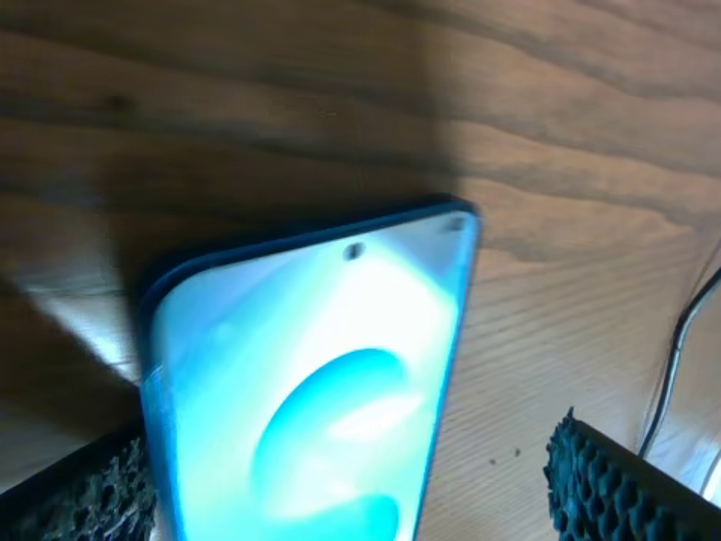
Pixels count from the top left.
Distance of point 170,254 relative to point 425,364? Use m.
0.065 m

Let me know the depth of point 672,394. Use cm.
28.3 cm

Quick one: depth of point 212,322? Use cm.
7.7 cm

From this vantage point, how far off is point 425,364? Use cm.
11.8 cm

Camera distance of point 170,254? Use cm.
8.2 cm

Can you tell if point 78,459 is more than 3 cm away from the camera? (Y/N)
Y

